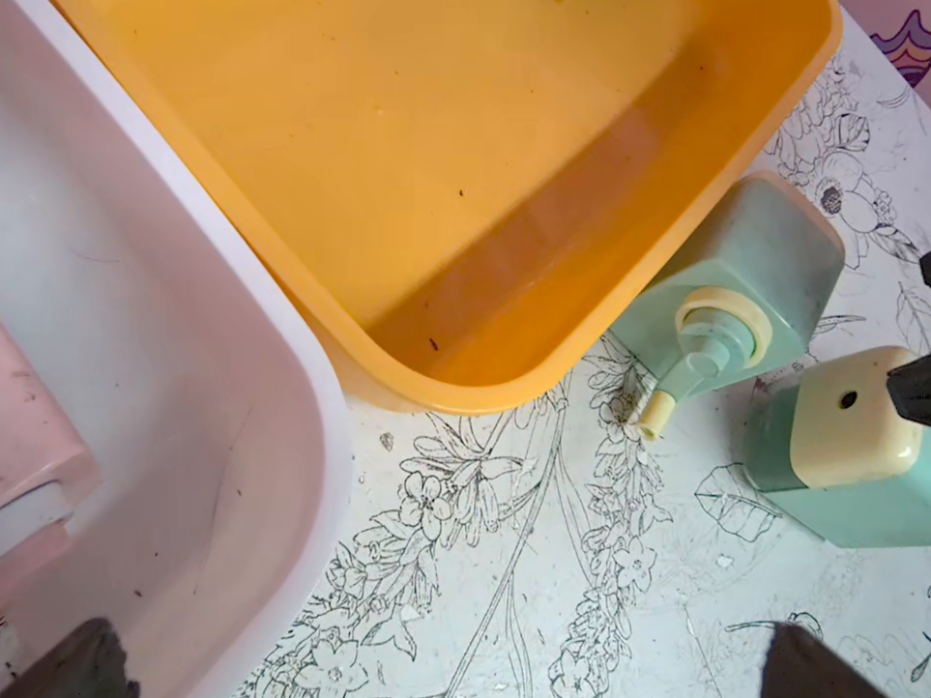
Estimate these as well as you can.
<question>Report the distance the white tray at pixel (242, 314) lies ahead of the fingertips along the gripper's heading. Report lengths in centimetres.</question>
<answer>10.2 centimetres</answer>
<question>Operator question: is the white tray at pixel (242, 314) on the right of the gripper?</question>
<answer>no</answer>
